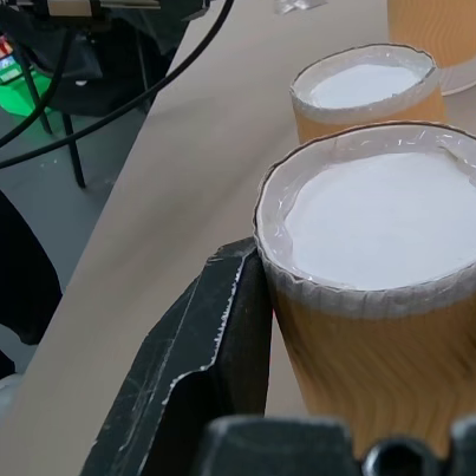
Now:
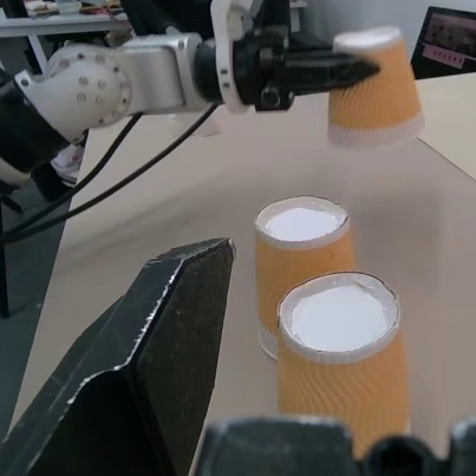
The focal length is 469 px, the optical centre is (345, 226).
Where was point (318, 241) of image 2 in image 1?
[378, 103]
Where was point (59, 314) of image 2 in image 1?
[116, 209]
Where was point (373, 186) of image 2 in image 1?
out of view
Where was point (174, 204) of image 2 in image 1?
[258, 86]
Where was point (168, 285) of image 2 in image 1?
on the gripper
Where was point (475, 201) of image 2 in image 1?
out of view
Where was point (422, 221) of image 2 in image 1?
out of view
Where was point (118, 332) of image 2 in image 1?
on the gripper
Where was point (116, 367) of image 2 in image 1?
on the gripper
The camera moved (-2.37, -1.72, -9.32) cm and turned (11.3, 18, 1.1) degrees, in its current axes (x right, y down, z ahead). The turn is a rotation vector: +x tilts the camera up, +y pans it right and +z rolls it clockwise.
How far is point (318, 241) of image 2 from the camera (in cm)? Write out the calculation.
Match in image 1: (378, 103)
Lens distortion: small
Without the rotation = (378, 103) rotated by (-11.3, -18, -1.1) degrees = (228, 198)
Shift in x = 228 - 318 = -90 px
Pixels from centre = 228 - 345 = -117 px
Depth = (focal length * move right - pixels from centre * move ahead) / shift = (469 * (-2.37) - (-117) * (-9.32)) / (-90) = (-1111.53 - 1090.44) / (-90) = -2201.97 / (-90) = 24.5 cm
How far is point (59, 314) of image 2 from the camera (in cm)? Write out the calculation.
Match in image 1: (116, 209)
Lens distortion: small
Without the rotation = (116, 209) rotated by (-11.3, -18, -1.1) degrees = (-114, 318)
Shift in x = -114 - 59 = -173 px
Pixels from centre = -114 - 345 = -459 px
Depth = (focal length * move right - pixels from centre * move ahead) / shift = (469 * (-2.37) - (-459) * (-9.32)) / (-173) = (-1111.53 - 4277.88) / (-173) = -5389.41 / (-173) = 31.2 cm
